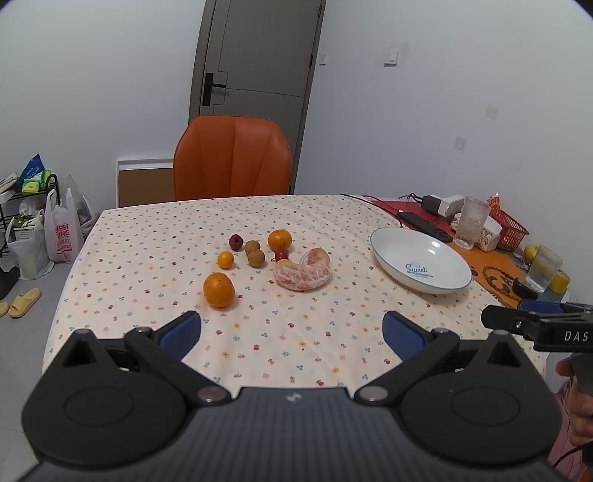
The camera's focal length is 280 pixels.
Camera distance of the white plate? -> 50.7 centimetres
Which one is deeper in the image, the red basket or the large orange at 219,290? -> The red basket
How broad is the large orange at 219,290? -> 3.8 centimetres
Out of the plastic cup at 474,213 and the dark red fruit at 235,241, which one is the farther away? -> The plastic cup
